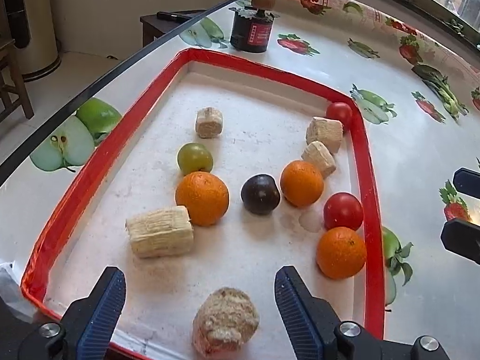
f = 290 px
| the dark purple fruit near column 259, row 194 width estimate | 0.026 m |
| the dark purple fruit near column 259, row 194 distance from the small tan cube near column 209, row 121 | 0.077 m |
